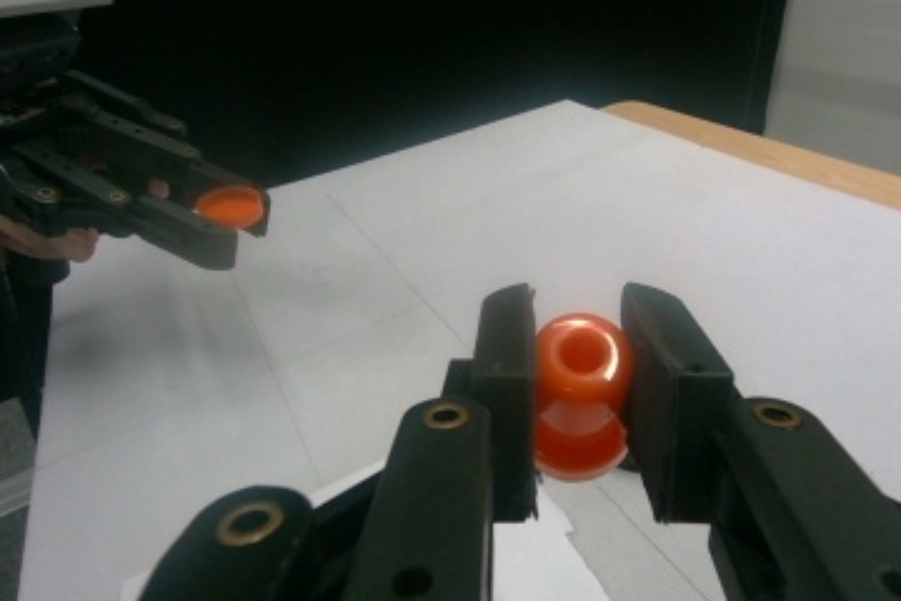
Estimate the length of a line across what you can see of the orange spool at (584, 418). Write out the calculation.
Physical size ≈ 2.9 cm
Edges: (584, 314), (584, 479)
Size in pixels = 479 − 314 = 165 px
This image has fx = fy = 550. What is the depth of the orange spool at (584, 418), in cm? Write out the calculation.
Depth = focal length × physical size / size in pixels = 550 × 2.9 / 165 = 9.7 cm
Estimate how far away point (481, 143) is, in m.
0.523
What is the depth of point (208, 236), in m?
0.229
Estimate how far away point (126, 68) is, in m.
0.470
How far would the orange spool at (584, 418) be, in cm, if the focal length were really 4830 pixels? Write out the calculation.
Depth = focal length × physical size / size in pixels = 4830 × 2.9 / 165 = 84.9 cm
